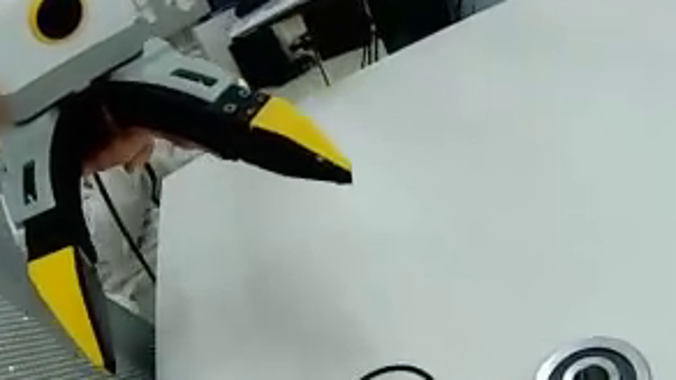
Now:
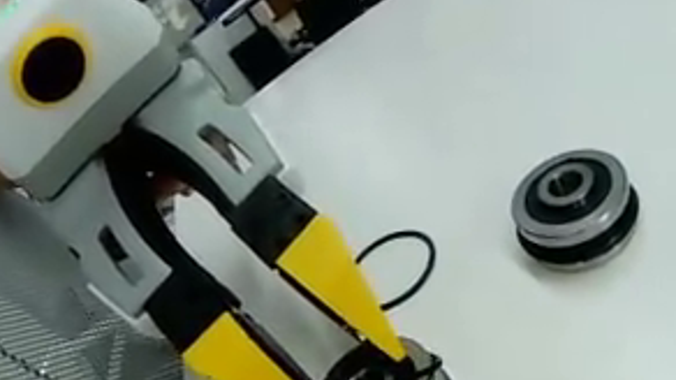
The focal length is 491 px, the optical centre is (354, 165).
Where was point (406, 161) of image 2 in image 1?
[416, 273]
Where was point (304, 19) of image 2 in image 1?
[309, 25]
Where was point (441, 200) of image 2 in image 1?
[451, 336]
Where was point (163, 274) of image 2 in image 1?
moved
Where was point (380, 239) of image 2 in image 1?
[382, 366]
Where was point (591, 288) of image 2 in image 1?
out of view
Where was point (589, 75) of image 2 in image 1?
[621, 220]
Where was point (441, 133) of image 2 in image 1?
[456, 248]
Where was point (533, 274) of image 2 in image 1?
out of view
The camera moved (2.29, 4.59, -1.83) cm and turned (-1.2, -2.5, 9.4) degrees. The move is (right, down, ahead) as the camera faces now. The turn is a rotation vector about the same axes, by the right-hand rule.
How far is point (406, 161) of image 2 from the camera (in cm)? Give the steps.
Match in image 1: (416, 273)
Lens distortion: small
Without the rotation = (416, 273) rotated by (1.2, 2.5, -9.4) degrees = (454, 250)
Parallax in y = 250 − 161 = 89 px
Pixels from centre = 250 − 165 = 85 px
Depth = (focal length × move down − pixels from centre × move ahead) / parallax = (491 × 4.59 − 85 × (-1.83)) / 89 = (2253.69 − (-155.55)) / 89 = 2409.24 / 89 = 27.1 cm
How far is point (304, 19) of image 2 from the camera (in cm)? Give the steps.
Match in image 1: (309, 25)
Lens distortion: small
Without the rotation = (309, 25) rotated by (1.2, 2.5, -9.4) degrees = (307, 22)
Parallax in x = 307 − 304 = 3 px, too small to triangulate
Depth by eye ≈ 351.4 cm
